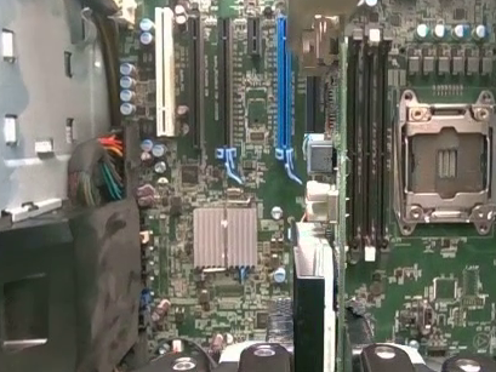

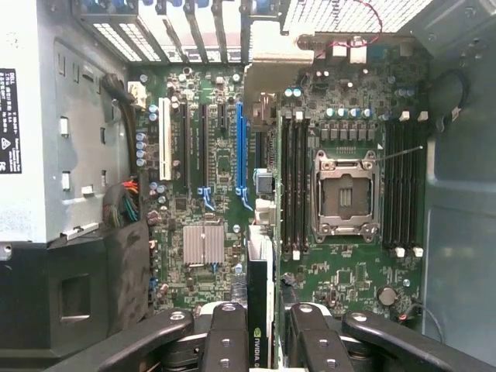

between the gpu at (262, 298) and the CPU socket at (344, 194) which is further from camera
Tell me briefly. The CPU socket is deeper.
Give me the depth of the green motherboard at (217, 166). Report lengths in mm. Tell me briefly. Around 336 mm.
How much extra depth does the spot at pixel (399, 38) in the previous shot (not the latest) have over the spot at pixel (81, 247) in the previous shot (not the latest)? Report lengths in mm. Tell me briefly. Just about 77 mm.
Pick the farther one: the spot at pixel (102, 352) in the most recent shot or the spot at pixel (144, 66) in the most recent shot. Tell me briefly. My answer is the spot at pixel (144, 66) in the most recent shot.
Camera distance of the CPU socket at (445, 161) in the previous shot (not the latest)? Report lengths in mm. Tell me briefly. Close to 326 mm.
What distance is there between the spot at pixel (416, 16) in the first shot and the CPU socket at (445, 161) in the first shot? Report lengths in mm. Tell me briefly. About 104 mm apart.
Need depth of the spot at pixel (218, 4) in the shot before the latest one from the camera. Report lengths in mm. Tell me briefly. Roughly 330 mm.
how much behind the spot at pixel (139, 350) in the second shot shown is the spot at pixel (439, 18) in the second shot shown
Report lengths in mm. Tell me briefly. Around 166 mm deeper.
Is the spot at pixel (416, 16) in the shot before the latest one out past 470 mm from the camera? no
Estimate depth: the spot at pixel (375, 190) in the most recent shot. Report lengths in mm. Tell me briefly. I'd say 339 mm.
